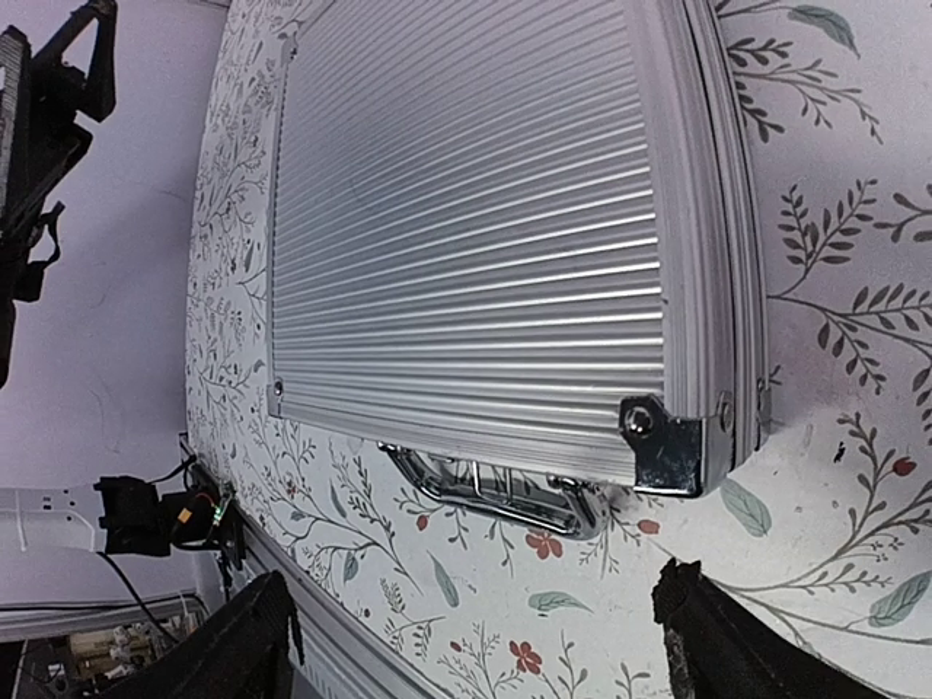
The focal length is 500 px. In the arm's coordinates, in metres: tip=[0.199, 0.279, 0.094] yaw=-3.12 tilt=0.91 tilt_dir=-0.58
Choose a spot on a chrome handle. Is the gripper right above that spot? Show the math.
Chrome handle: at (574, 510)
Where the gripper would land: (661, 503)
Offset right in the image ≈ -0.026 m
Offset up in the image ≈ -0.002 m
Image right, in the arm's axes = (cos(yaw), sin(yaw)) = (cos(-3.12), sin(-3.12)) = (-1.000, -0.022)
Image up, in the arm's axes = (-sin(yaw), cos(yaw)) = (0.022, -1.000)
Move = offset right × image right + offset up × image up = -0.026 × (-1.000, -0.022) + (-0.002) × (0.022, -1.000) = (0.026, 0.003) m
Goal = tip + move = (0.199, 0.279) + (0.026, 0.003) = (0.225, 0.282) m
Length of the move = √(0.026² + 0.003²) = 0.026 m
Lined up (within 0.02 m)? 0.026 ≥ 0.02, so no
